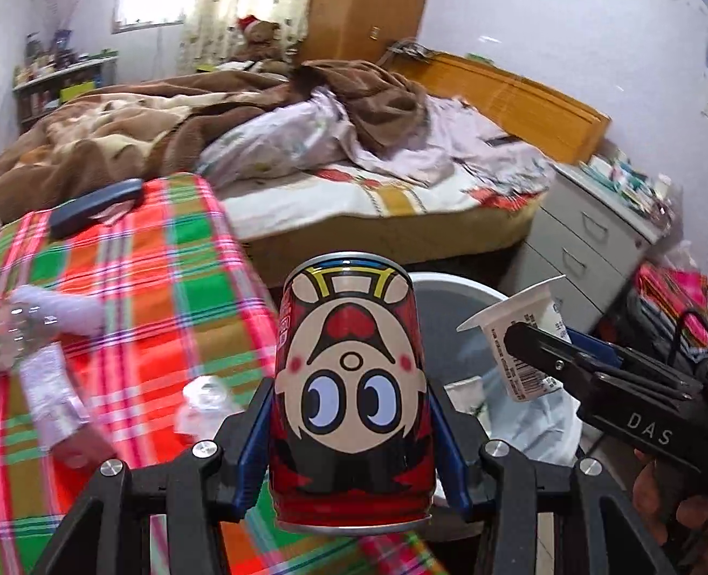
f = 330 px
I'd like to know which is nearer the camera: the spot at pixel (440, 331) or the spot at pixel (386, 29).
The spot at pixel (440, 331)
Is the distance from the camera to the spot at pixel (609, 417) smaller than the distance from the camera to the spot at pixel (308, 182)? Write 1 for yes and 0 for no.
1
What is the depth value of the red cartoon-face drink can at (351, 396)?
8.8cm
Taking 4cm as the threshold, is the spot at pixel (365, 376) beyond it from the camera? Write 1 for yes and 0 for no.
1
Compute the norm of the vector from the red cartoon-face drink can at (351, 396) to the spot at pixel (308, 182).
69.2cm
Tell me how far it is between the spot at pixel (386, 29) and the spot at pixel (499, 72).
86.1cm
